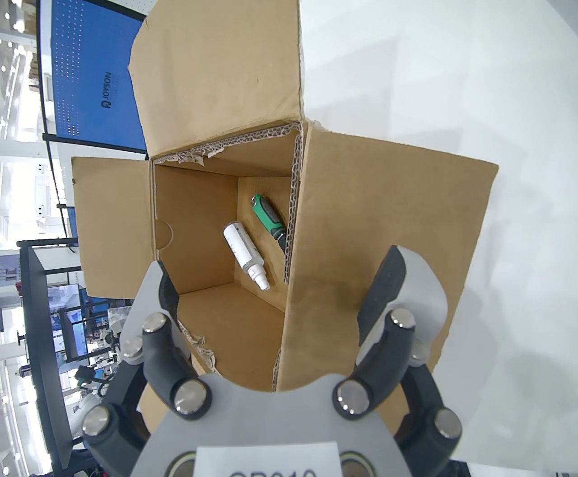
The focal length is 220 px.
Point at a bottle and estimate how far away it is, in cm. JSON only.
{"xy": [241, 251], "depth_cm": 34.7}
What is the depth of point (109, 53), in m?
1.671
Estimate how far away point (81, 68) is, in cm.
169.0
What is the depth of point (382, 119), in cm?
22.6
